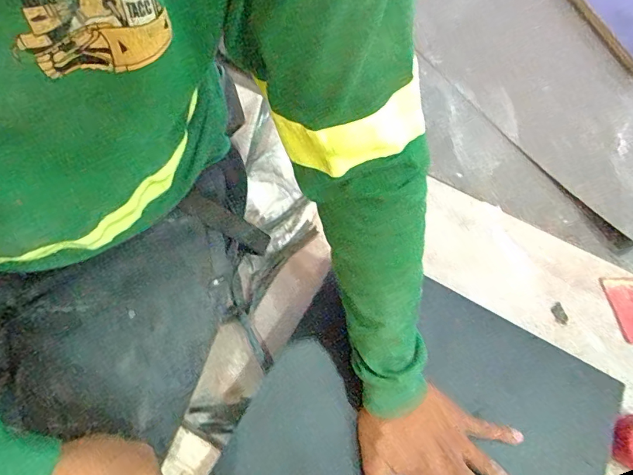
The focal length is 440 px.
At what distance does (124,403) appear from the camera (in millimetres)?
402

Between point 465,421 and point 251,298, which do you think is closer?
point 465,421

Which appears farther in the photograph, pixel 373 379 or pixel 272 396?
pixel 272 396

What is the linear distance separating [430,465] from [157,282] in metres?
0.336

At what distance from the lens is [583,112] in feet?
2.183

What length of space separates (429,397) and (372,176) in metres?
0.279

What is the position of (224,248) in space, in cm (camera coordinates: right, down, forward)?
(-9.3, 1.2, 44.5)

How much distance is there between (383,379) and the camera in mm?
430

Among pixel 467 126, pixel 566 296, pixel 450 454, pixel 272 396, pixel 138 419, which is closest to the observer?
pixel 138 419

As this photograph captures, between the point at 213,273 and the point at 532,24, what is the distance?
65.4cm

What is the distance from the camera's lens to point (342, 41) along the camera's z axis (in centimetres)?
24.0

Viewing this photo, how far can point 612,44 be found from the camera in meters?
0.700

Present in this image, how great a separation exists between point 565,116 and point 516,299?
0.296m

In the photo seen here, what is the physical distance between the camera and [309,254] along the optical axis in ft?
1.927

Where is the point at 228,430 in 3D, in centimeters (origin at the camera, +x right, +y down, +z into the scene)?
(-10.4, 22.7, 51.7)

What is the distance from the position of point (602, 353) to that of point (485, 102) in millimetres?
384

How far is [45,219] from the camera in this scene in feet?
0.951

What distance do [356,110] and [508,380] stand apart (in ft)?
1.312

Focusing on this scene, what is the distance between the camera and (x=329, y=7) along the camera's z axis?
0.732ft

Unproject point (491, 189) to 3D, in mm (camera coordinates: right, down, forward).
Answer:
(247, -67, 627)

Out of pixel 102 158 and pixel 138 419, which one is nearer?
pixel 102 158

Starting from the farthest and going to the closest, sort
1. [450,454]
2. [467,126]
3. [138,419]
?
1. [467,126]
2. [450,454]
3. [138,419]

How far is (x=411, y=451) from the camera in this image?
18.09 inches
